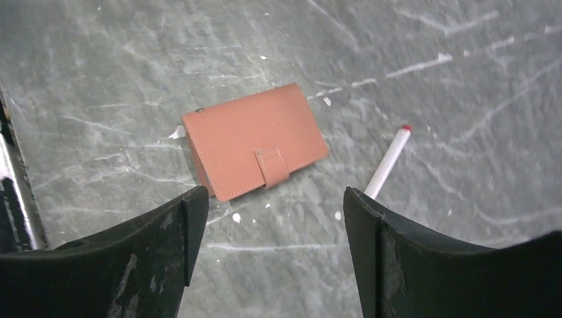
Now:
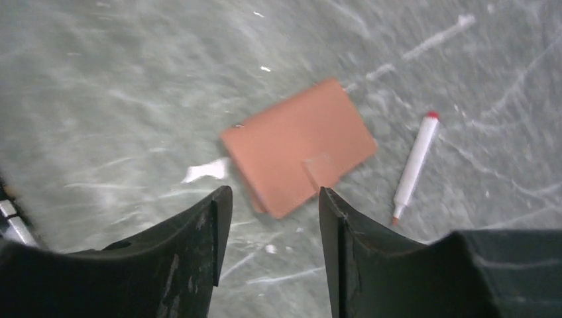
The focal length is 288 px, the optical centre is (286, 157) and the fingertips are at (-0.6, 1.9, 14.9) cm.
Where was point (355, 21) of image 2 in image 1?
[349, 37]
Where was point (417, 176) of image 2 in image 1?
[385, 179]
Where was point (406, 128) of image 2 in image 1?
[381, 135]
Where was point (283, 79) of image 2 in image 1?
[277, 70]
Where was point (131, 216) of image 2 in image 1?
[113, 156]
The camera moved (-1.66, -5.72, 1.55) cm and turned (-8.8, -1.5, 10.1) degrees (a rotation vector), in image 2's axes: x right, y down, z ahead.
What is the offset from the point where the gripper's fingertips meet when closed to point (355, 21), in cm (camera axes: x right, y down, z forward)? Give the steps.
Match in image 1: (349, 37)
Lens distortion: small
Corrected for the turn = (349, 37) rotated by (8.8, 1.5, -10.1) degrees = (334, -31)
Disparity in y = -31 − 21 = -52 px
Pixels from centre = -31 − 157 = -188 px
Depth = (focal length × move down − pixels from centre × move ahead) / disparity = (288 × (-5.72) − (-188) × 1.55) / (-52) = (-1647.36 − (-291.4)) / (-52) = -1355.96 / (-52) = 26.1 cm
Right of the camera = (x − centre x) × depth / focal length = (355 − 286) × 26.1 / 288 = 6.3 cm
Down from the camera = (y − centre y) × depth / focal length = (21 − 157) × 26.1 / 288 = -12.3 cm
Offset = (right, down, depth) − fingertips = (6.3, -12.3, 26.1) − (-0.6, 1.9, 14.9) = (6.9, -14.2, 11.2) cm
Is that point where the fingertips would close? no
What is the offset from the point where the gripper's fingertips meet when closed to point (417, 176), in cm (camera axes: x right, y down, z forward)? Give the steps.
Match in image 1: (385, 179)
Lens distortion: small
Corrected for the turn = (385, 179) rotated by (8.8, 1.5, -10.1) degrees = (392, 116)
Disparity in y = 116 − 176 = -60 px
Pixels from centre = 116 − 157 = -41 px
Depth = (focal length × move down − pixels from centre × move ahead) / disparity = (288 × (-5.72) − (-41) × 1.55) / (-60) = (-1647.36 − (-63.55)) / (-60) = -1583.81 / (-60) = 26.4 cm
Right of the camera = (x − centre x) × depth / focal length = (417 − 286) × 26.4 / 288 = 12.0 cm
Down from the camera = (y − centre y) × depth / focal length = (176 − 157) × 26.4 / 288 = 1.7 cm
Offset = (right, down, depth) − fingertips = (12.0, 1.7, 26.4) − (-0.6, 1.9, 14.9) = (12.6, -0.2, 11.5) cm
Is that point where the fingertips would close? no
